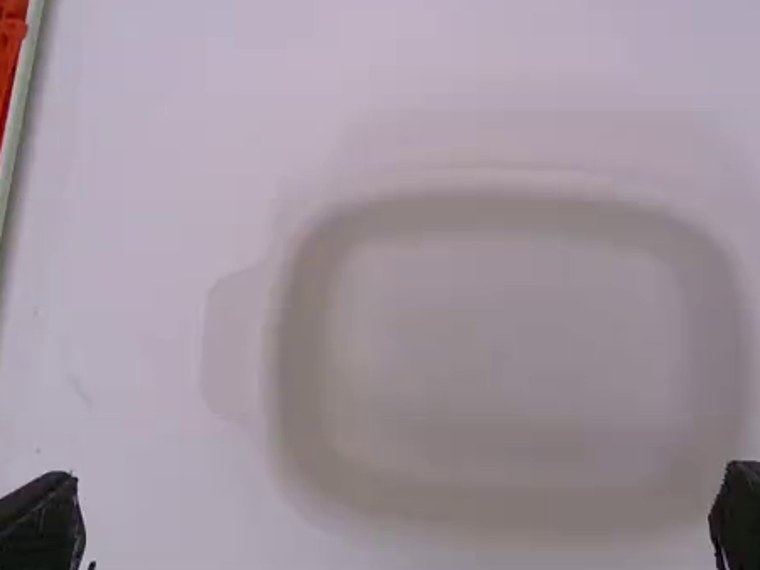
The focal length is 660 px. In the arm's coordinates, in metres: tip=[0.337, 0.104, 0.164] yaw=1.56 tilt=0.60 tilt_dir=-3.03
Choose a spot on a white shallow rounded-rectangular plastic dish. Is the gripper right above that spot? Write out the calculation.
White shallow rounded-rectangular plastic dish: at (506, 339)
Going straight down, the gripper lands at: (442, 407)
Gap right in the picture ≈ 0.029 m
Gap up in the picture ≈ 0.029 m
Picture right, in the arm's axes = (cos(yaw), sin(yaw)) = (cos(1.56), sin(1.56)) = (0.011, 1.000)
Picture up, in the arm's axes = (-sin(yaw), cos(yaw)) = (-1.000, 0.011)
Move = gap right × picture right + gap up × picture up = 0.029 × (0.011, 1.000) + 0.029 × (-1.000, 0.011) = (-0.029, 0.029) m
Goal = tip + move = (0.337, 0.104) + (-0.029, 0.029) = (0.308, 0.133) m
Length of the move = √((-0.029)² + 0.029²) = 0.041 m
Lined up (within 0.02 m)? 0.041 ≥ 0.02, so no
